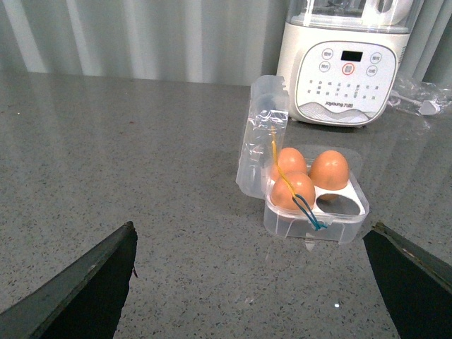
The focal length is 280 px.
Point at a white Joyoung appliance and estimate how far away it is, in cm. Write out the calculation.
Pixel: (342, 49)
Endpoints: (281, 47), (398, 67)
Span in pixels = √((398 − 281)² + (67 − 47)²) = 119 px
Physical span ≈ 19.8 cm
Depth = focal length × physical span ÷ span in pixels = 280 × 19.8 ÷ 119 = 46.6 cm
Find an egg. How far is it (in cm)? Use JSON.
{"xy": [304, 186], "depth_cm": 27.1}
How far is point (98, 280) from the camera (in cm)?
7.4
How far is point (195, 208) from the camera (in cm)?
32.0
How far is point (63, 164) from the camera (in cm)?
38.7
